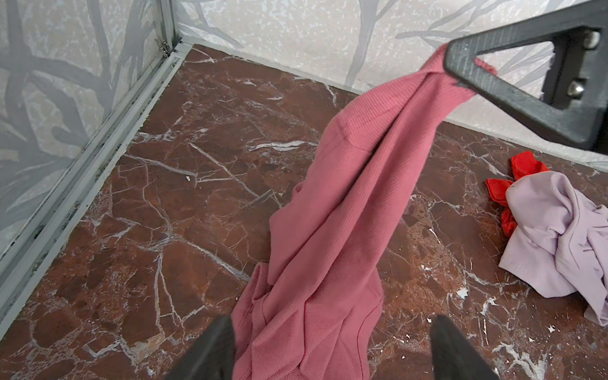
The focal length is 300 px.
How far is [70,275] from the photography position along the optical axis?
390 mm

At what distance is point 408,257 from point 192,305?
0.31 m

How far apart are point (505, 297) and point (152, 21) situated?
2.590 feet

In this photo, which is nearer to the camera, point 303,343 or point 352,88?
point 303,343

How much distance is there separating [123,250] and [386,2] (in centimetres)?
55.9

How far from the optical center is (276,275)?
345 mm

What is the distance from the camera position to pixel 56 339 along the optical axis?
36.1cm

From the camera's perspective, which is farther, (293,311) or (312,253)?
(293,311)

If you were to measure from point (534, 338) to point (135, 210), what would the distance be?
61.0 cm

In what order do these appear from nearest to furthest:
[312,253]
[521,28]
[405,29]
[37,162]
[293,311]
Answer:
[521,28] < [312,253] < [293,311] < [37,162] < [405,29]

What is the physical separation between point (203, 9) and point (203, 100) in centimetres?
19.4

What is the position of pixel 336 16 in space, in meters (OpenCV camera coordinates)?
(0.065, -0.318, 0.565)

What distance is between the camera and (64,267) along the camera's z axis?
39.4 centimetres

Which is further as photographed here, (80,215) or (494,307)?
(494,307)

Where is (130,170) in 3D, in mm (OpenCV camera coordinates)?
(-244, -29, 466)

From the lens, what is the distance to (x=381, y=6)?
0.53 meters

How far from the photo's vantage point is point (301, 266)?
298mm

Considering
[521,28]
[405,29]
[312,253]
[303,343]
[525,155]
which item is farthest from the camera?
[525,155]

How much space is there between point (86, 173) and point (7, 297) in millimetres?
158

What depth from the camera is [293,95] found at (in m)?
0.61

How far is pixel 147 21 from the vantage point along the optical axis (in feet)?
1.93

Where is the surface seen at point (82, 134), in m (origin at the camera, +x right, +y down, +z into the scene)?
(-0.343, -0.085, 0.513)

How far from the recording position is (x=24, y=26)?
366mm
